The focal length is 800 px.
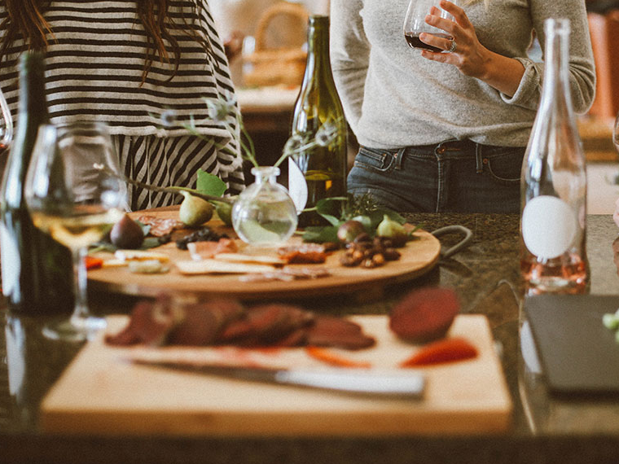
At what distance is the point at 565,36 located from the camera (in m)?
0.88

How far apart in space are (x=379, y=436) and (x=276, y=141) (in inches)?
128

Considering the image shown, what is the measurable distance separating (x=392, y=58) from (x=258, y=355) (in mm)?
1150

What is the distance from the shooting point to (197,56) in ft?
5.83

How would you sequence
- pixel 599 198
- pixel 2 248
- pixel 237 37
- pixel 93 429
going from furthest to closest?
1. pixel 599 198
2. pixel 237 37
3. pixel 2 248
4. pixel 93 429

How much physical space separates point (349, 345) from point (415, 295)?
0.33 feet

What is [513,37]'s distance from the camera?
1.63 meters

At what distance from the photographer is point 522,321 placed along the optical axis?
865 millimetres

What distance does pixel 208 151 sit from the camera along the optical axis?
1.80 meters

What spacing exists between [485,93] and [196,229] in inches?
29.6

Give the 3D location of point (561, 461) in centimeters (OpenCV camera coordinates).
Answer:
(19, 17, 60)

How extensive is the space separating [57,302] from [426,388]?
0.46m

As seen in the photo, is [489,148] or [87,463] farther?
[489,148]

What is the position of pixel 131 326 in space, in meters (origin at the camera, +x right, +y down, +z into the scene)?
(-0.17, 0.09, 0.76)

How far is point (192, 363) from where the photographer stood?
0.69m

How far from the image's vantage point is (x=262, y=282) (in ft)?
3.02

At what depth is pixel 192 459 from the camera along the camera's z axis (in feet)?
2.02

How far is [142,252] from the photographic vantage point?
1.06m

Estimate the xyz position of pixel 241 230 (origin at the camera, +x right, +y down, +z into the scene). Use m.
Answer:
(-0.09, 0.00, 1.07)

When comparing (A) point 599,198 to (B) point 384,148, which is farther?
(A) point 599,198

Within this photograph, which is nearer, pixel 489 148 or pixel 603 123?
pixel 489 148

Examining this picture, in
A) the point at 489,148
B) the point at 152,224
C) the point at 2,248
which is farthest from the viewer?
the point at 489,148

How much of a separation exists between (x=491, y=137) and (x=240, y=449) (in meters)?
1.20
